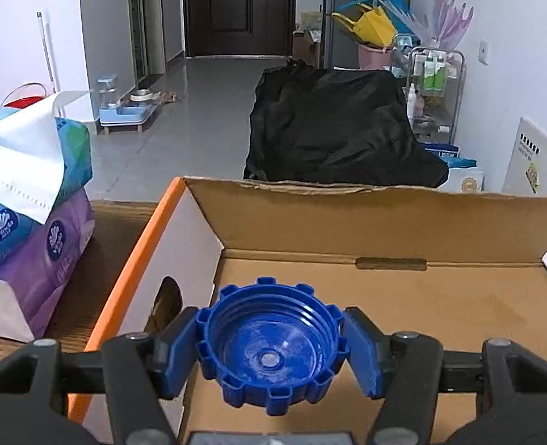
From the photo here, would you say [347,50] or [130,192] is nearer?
[130,192]

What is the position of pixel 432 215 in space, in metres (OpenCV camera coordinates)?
(0.117, -0.004, 0.298)

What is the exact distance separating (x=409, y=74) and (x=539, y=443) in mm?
1764

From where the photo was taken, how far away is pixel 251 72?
3.65m

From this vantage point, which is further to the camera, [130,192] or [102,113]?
[102,113]

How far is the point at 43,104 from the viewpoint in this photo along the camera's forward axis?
0.729 feet

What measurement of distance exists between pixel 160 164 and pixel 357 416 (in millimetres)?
2045

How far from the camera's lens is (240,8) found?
3971 millimetres

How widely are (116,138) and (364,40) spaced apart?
157.4cm

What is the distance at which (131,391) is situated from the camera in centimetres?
7.7

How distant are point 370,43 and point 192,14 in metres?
2.53

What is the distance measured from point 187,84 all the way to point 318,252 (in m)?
3.33

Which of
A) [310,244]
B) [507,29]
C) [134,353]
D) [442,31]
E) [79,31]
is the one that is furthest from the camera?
[79,31]

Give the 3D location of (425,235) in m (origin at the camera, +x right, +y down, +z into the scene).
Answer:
(0.115, 0.010, 0.308)

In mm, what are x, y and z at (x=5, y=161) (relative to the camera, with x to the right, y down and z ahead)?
(-168, -37, 227)

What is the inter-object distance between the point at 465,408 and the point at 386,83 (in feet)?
3.94

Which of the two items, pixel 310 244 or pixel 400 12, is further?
pixel 400 12

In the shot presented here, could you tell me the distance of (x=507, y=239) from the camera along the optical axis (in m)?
0.30

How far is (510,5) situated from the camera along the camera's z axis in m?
1.15

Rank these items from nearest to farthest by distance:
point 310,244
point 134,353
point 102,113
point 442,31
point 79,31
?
point 134,353 < point 310,244 < point 442,31 < point 79,31 < point 102,113

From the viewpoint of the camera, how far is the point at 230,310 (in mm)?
151

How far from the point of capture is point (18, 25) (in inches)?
79.63

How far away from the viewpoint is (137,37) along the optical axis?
3.06m
